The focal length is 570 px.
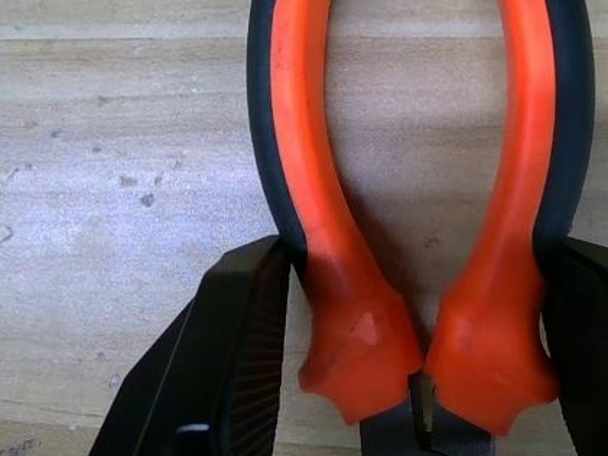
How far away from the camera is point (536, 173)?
84 mm

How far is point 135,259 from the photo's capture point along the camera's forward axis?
12.1 centimetres

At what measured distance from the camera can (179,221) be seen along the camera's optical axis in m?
0.120

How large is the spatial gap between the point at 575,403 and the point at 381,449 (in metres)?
0.031

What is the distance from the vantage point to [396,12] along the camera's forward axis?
0.112 meters

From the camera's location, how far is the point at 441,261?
0.106 m

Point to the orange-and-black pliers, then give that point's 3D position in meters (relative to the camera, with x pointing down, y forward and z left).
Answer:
[316, 183], at (-0.007, 0.096, -0.002)

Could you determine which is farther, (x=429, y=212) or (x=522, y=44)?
(x=429, y=212)

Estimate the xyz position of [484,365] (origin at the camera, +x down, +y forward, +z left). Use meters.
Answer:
(0.021, 0.087, -0.028)

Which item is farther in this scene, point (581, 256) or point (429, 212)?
point (429, 212)

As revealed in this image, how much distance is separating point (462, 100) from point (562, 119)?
2.8 centimetres

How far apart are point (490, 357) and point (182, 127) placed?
2.97 inches

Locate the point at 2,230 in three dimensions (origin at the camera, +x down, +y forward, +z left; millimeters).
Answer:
(0, 127, 64)

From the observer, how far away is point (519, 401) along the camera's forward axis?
0.087 meters

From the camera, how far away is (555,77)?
84mm

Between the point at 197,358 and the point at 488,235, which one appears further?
the point at 488,235

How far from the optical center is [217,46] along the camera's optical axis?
11.9 centimetres

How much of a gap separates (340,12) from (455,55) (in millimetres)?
25
